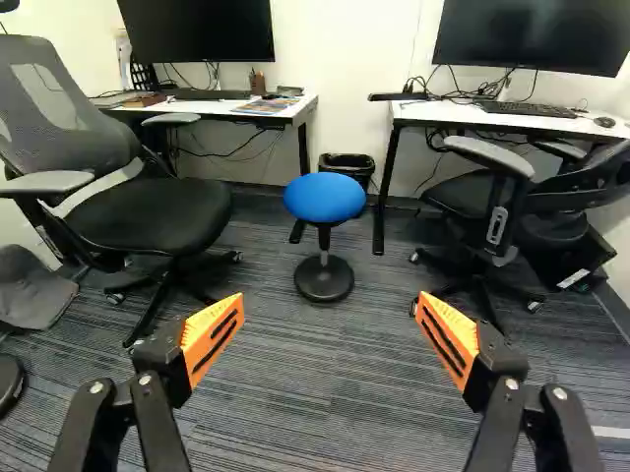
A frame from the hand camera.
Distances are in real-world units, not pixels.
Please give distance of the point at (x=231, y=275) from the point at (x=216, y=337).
1.27 meters
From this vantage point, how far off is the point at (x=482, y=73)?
1.24 meters
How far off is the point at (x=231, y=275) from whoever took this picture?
1.34 meters
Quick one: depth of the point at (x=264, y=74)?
1.46 meters
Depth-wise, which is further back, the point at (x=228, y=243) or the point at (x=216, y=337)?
The point at (x=228, y=243)
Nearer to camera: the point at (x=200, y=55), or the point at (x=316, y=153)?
The point at (x=200, y=55)
